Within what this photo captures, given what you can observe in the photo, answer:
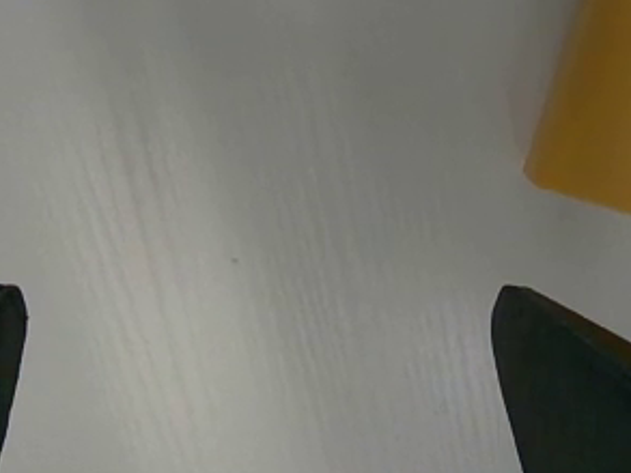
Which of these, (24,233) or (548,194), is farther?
(24,233)

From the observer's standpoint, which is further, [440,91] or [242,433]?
[242,433]

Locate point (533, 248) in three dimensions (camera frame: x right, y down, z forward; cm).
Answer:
(6.5, 0.3, 25.9)

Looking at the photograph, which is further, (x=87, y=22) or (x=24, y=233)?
(x=24, y=233)

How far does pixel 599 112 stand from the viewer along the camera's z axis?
0.227 metres

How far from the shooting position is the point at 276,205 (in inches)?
10.36

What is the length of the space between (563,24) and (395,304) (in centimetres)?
9.7

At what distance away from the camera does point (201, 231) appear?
26.8cm

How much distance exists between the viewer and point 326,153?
25.7 centimetres

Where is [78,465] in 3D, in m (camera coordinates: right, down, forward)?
(-0.084, 0.081, 0.297)

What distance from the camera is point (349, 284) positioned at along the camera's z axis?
0.879 ft

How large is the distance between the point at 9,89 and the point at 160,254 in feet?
0.235

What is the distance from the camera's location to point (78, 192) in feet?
0.881

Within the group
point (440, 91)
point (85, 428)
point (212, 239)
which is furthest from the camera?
point (85, 428)

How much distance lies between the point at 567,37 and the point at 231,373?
0.484 feet

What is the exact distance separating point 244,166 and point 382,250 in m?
0.050

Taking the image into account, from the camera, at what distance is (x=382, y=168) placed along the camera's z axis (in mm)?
256

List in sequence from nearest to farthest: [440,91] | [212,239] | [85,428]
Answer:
[440,91], [212,239], [85,428]

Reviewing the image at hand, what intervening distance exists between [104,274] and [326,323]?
7.5 centimetres

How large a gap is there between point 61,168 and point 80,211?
15mm

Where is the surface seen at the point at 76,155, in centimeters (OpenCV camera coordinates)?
(-7.7, -2.6, 26.5)

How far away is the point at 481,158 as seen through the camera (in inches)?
9.94

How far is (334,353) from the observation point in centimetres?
27.5
